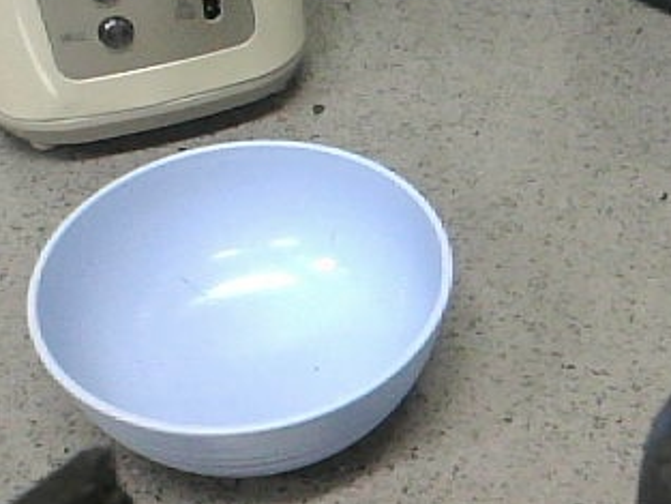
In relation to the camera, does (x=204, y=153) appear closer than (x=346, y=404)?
No

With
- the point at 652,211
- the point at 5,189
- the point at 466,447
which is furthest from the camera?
the point at 5,189

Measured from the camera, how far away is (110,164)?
48.1 cm

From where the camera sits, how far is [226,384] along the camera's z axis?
37.2 centimetres

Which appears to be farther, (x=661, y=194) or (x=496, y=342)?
(x=661, y=194)

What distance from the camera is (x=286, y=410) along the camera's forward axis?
363 mm

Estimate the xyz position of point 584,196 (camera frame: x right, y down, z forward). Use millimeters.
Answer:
(105, -24, 443)

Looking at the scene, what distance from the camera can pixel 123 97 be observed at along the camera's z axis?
45.9 cm

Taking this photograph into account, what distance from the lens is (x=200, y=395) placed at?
36.7cm

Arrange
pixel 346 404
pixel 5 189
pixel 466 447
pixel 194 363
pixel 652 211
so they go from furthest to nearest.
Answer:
1. pixel 5 189
2. pixel 652 211
3. pixel 194 363
4. pixel 466 447
5. pixel 346 404

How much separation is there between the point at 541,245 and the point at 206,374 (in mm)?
145

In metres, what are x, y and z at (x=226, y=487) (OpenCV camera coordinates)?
(-0.036, 0.078, 0.349)

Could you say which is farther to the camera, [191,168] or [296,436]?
[191,168]

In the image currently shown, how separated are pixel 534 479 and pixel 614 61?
0.254m

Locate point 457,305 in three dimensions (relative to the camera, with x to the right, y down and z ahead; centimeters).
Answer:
(4.7, 2.1, 40.2)

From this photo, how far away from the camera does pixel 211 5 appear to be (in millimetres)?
448

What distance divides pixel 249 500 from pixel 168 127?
21.2 cm

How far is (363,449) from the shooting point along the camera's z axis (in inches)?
14.02

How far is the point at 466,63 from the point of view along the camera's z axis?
1.718 feet

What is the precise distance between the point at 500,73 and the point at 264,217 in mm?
174

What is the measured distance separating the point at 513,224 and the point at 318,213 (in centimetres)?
8.9

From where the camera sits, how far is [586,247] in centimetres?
42.0

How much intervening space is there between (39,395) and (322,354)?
10.1cm
